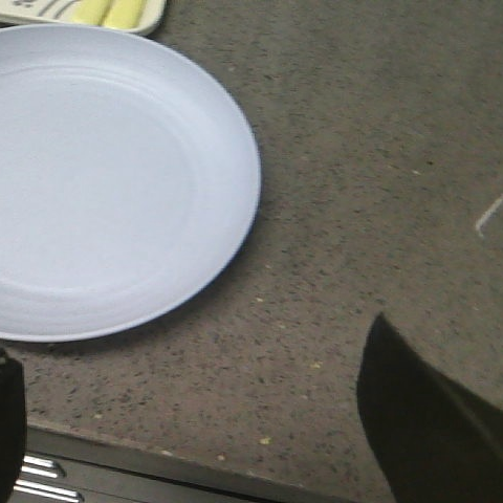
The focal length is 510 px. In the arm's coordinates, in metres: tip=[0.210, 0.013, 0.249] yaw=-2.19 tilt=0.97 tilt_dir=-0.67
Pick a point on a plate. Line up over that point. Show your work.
Plate: pixel (53, 178)
Where the gripper would land: (170, 490)
Error right in the image ≈ -0.071 m
Error up in the image ≈ 0.170 m
Image right, in the arm's axes = (cos(yaw), sin(yaw)) = (cos(-2.19), sin(-2.19)) = (-0.580, -0.814)
Image up, in the arm's axes = (-sin(yaw), cos(yaw)) = (0.814, -0.580)
Move = error right × image right + error up × image up = -0.071 × (-0.580, -0.814) + 0.170 × (0.814, -0.580) = (0.180, -0.041) m
Target = tip + move = (0.210, 0.013) + (0.180, -0.041) = (0.390, -0.028) m
Distance to move = √(0.180² + (-0.041)²) = 0.185 m
Lined up before moving (within 0.02 m)? 0.185 ≥ 0.02, so no
